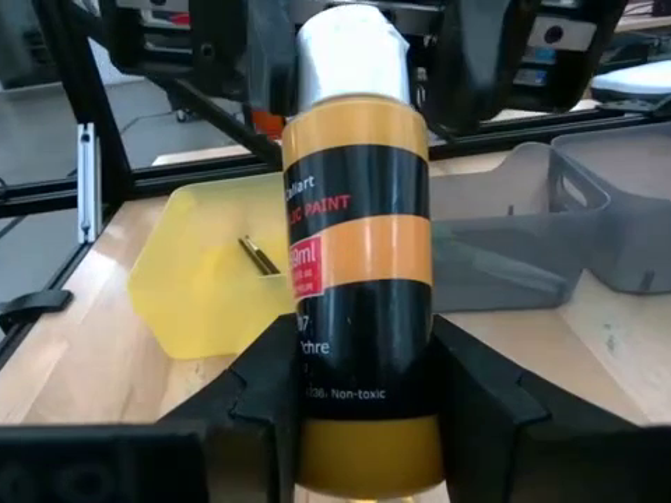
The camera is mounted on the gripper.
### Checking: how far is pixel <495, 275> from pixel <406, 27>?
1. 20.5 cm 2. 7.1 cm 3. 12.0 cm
1

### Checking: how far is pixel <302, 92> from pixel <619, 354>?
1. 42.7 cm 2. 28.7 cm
2

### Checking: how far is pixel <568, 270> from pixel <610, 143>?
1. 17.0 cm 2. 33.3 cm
1

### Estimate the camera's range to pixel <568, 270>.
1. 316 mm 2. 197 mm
1

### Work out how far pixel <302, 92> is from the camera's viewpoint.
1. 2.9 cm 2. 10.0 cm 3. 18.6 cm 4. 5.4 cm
2

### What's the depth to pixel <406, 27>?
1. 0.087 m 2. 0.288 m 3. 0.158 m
3

